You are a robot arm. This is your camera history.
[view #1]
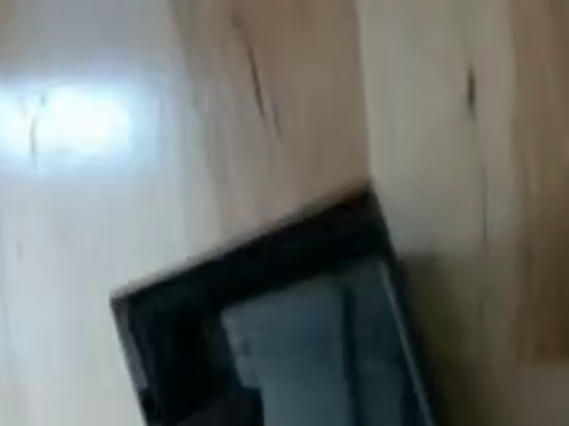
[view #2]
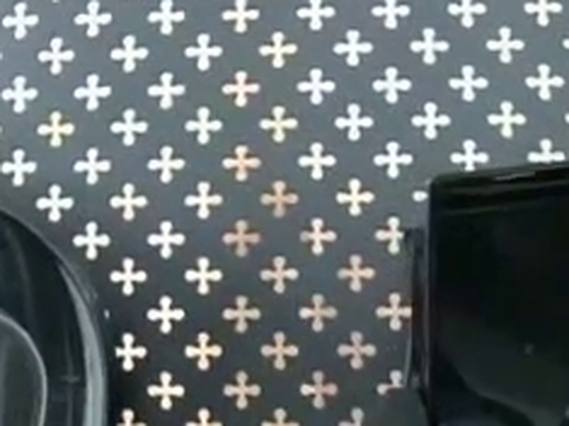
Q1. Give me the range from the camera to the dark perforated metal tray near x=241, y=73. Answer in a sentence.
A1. From where the picture was taken, the dark perforated metal tray near x=241, y=73 is about 174 millimetres away.

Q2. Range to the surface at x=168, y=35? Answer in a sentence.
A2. The camera is separated from the surface at x=168, y=35 by 178 millimetres.

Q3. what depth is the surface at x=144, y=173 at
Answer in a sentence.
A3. The distance between the lens and the surface at x=144, y=173 is 174 millimetres.

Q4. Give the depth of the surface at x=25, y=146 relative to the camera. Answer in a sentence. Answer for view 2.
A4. In camera coordinates, the surface at x=25, y=146 has a depth of 178 millimetres.

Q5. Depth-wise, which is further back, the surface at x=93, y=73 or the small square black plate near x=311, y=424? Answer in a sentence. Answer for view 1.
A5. Between the surface at x=93, y=73 and the small square black plate near x=311, y=424, the greater distance from the camera belongs to the surface at x=93, y=73.

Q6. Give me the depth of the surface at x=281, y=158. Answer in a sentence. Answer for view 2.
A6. As far as I can tell, the surface at x=281, y=158 is 170 millimetres from the camera.

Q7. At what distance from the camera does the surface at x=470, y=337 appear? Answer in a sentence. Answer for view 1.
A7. From where the picture was taken, the surface at x=470, y=337 is about 122 millimetres away.

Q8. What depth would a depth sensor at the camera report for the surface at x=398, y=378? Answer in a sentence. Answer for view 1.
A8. The distance from the camera to the surface at x=398, y=378 is 123 millimetres.

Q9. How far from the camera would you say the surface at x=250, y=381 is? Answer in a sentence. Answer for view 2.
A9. From where the picture was taken, the surface at x=250, y=381 is about 164 millimetres away.

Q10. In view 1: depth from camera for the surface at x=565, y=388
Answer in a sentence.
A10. The camera sees the surface at x=565, y=388 at a depth of 112 millimetres.

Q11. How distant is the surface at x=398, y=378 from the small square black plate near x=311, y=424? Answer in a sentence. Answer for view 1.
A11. The estimated distance from the surface at x=398, y=378 to the small square black plate near x=311, y=424 is 20 millimetres.

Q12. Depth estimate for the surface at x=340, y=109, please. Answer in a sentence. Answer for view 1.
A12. From where the picture was taken, the surface at x=340, y=109 is about 137 millimetres away.

